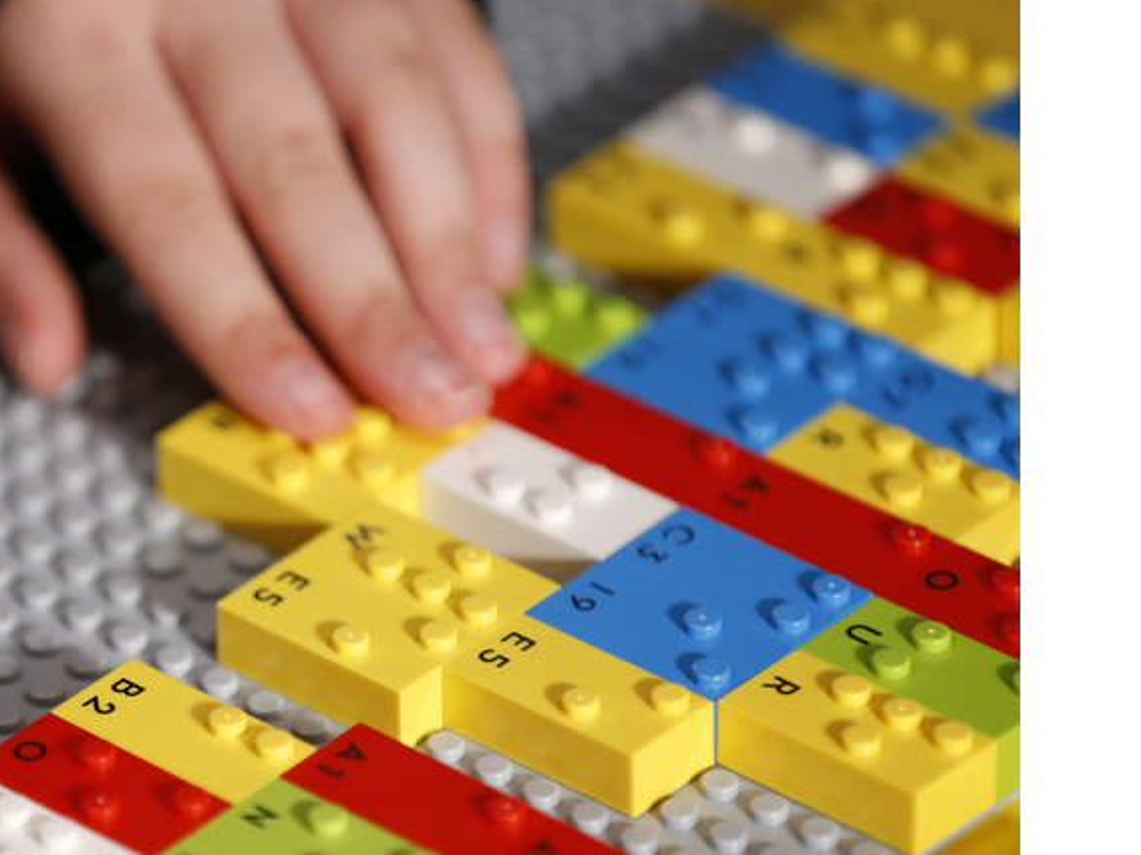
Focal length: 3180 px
is the white lego brick located at [536, 501] further away than 32 inches from cam
Answer in JSON.

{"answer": false}

How far does the green lego brick located at [932, 672] lie from the point of view of this shot in inches? Answer in JSON.

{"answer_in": 16.8}

Taking 30 inches as the threshold, is point [316, 628] beyond it from the camera? Answer in JSON.

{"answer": false}

